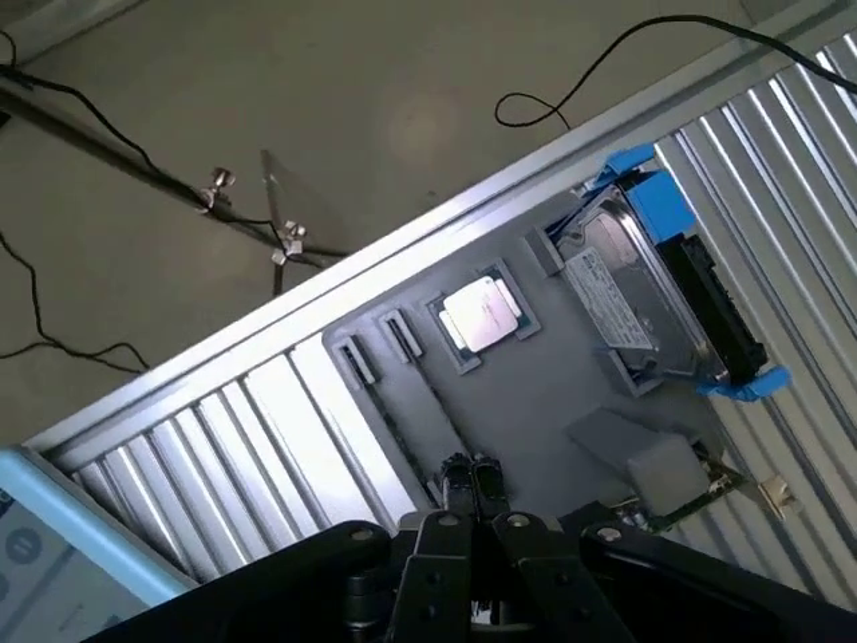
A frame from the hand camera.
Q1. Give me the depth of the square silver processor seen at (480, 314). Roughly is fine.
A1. Estimated at 35 cm.

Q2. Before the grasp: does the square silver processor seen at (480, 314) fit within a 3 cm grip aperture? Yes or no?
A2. no

